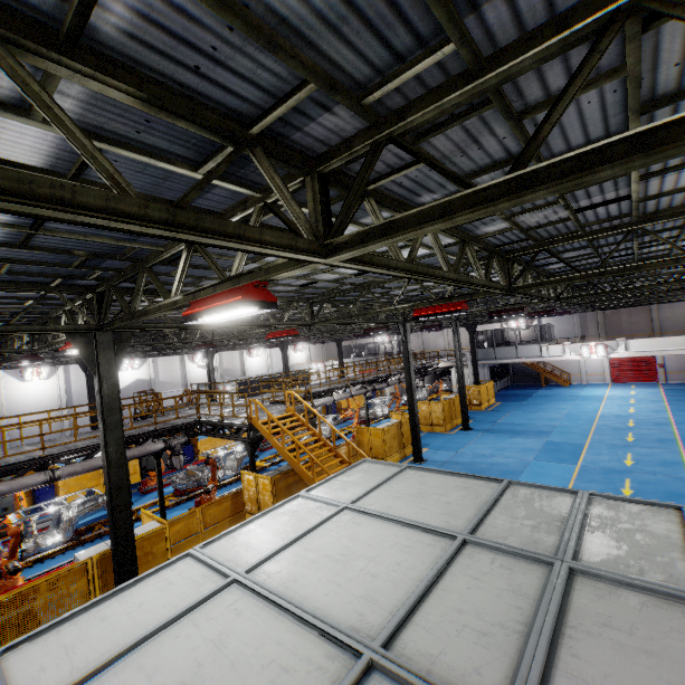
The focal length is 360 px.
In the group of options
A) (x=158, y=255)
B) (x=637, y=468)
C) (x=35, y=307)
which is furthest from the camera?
(x=637, y=468)

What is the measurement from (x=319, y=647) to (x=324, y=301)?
12.1 meters

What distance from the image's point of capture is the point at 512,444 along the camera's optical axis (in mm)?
22043

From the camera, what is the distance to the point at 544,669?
8.68ft

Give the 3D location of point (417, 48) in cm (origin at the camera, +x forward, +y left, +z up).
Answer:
(270, -56, 220)

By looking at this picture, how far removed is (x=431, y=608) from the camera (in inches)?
132

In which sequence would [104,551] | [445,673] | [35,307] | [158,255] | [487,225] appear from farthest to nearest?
[35,307], [104,551], [487,225], [158,255], [445,673]

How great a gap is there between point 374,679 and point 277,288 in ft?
34.7

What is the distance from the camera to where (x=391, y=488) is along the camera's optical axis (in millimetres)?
6172

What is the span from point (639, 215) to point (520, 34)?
23.8 ft

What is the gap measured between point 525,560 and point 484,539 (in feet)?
1.59

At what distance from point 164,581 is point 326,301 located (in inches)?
490

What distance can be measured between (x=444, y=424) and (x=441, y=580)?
23.6 metres

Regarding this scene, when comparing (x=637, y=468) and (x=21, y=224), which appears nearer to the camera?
(x=21, y=224)

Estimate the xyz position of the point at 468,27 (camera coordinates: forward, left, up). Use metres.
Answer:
(2.57, -0.89, 2.24)

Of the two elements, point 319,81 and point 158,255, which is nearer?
point 319,81

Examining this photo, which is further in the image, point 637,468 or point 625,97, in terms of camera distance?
point 637,468

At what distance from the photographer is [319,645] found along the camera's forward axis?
305cm

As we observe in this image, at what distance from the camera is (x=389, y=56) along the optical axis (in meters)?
2.75

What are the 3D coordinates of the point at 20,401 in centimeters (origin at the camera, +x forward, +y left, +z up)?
(3012, 2752, -507)

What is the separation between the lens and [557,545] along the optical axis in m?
4.13

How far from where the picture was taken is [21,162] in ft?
11.6

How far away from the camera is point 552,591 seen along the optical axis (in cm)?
335
